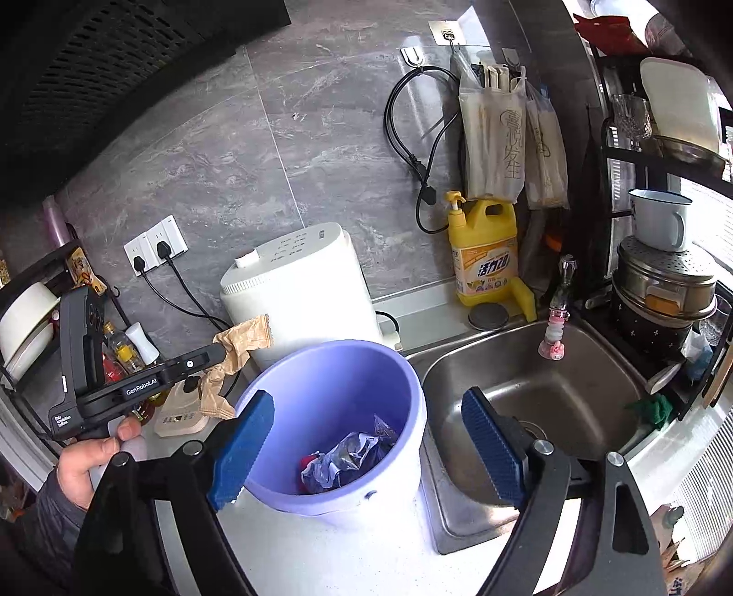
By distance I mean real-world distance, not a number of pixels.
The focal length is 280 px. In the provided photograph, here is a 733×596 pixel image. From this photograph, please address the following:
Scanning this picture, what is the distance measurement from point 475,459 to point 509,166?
1.773 ft

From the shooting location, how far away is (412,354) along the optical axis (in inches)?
19.95

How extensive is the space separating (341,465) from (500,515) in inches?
7.67

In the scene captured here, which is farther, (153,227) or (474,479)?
(153,227)

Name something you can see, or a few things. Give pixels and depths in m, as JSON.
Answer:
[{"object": "bucket", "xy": [339, 367], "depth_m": 0.329}, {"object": "steel sink", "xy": [550, 390], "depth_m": 0.493}, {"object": "white counter", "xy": [321, 550], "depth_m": 0.248}, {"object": "crumpled silver foil wrapper", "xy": [348, 459], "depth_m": 0.281}, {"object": "white appliance", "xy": [298, 294], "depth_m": 0.334}]

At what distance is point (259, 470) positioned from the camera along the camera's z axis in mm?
239

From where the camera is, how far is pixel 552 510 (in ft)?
0.144

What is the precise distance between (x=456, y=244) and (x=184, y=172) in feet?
1.833

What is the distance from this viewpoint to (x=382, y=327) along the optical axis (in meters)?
0.535

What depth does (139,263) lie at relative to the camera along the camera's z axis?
481mm

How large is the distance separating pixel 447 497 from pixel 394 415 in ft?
0.411

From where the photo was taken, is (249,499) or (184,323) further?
(184,323)

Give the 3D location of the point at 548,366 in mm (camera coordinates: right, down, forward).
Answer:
(388, 111, 502)

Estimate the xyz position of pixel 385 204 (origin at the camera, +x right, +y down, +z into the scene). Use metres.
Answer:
(0.037, -0.212, 0.513)

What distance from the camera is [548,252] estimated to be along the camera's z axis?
1.704ft

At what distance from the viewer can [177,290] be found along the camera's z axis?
1.799 ft

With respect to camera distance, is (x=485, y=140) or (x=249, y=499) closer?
(x=249, y=499)

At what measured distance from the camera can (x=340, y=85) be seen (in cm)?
38.6
